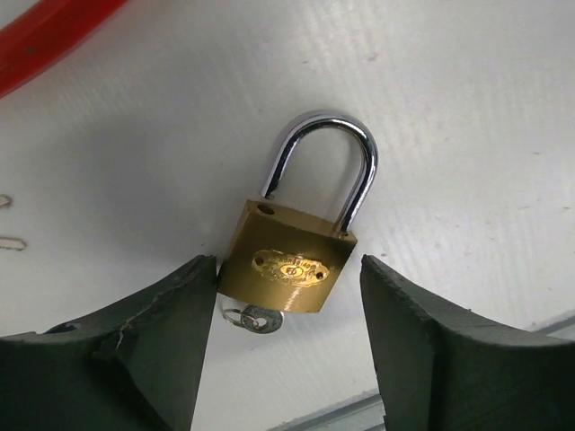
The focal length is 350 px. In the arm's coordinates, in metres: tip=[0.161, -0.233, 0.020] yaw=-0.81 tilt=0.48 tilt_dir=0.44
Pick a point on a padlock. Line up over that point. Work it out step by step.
Padlock: at (288, 255)
Spot straight below the gripper: (288, 261)
Offset right in the image ≈ -0.002 m
Offset up in the image ≈ 0.010 m
Image right, in the arm's axes = (cos(yaw), sin(yaw)) = (cos(-0.81), sin(-0.81)) = (0.689, -0.724)
Image up, in the arm's axes = (-sin(yaw), cos(yaw)) = (0.724, 0.689)
Move = offset right × image right + offset up × image up = -0.002 × (0.689, -0.724) + 0.010 × (0.724, 0.689) = (0.006, 0.008) m
Goal = tip + move = (0.161, -0.233) + (0.006, 0.008) = (0.167, -0.225) m
Length of the move = √(0.006² + 0.008²) = 0.010 m
Lined up before the move (within 0.02 m)? 0.010 < 0.02, so yes
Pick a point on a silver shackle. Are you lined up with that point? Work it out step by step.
Silver shackle: at (316, 120)
Spot straight below the gripper: (288, 261)
Offset right in the image ≈ 0.011 m
Offset up in the image ≈ 0.058 m
Image right, in the arm's axes = (cos(yaw), sin(yaw)) = (cos(-0.81), sin(-0.81)) = (0.689, -0.724)
Image up, in the arm's axes = (-sin(yaw), cos(yaw)) = (0.724, 0.689)
Move = offset right × image right + offset up × image up = 0.011 × (0.689, -0.724) + 0.058 × (0.724, 0.689) = (0.050, 0.032) m
Goal = tip + move = (0.161, -0.233) + (0.050, 0.032) = (0.211, -0.201) m
Length of the move = √(0.050² + 0.032²) = 0.059 m
Lined up (within 0.02 m)? 0.059 ≥ 0.02, so no
